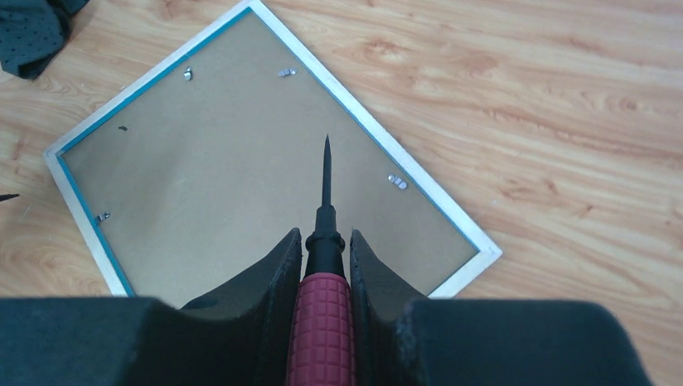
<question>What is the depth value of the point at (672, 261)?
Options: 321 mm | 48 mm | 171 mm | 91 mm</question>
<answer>321 mm</answer>
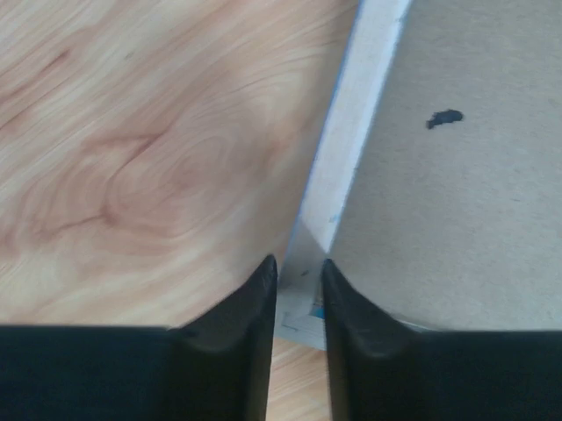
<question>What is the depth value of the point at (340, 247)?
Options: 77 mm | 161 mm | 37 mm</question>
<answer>161 mm</answer>
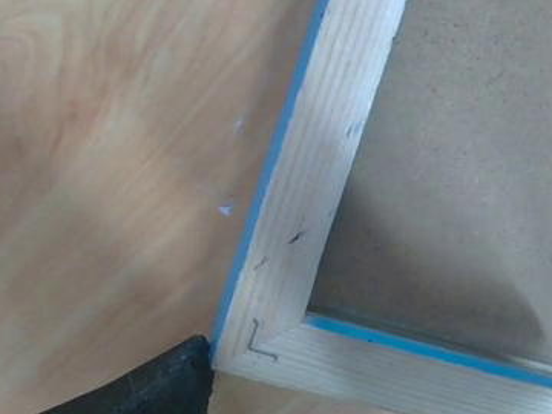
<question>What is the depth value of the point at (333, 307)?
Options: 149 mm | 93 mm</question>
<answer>149 mm</answer>
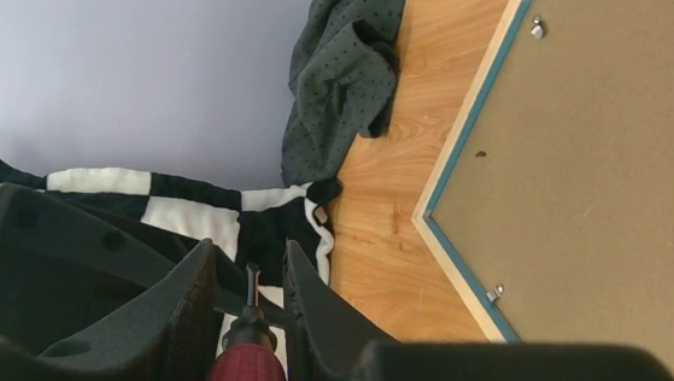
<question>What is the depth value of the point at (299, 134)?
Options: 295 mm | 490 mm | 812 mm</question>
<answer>812 mm</answer>
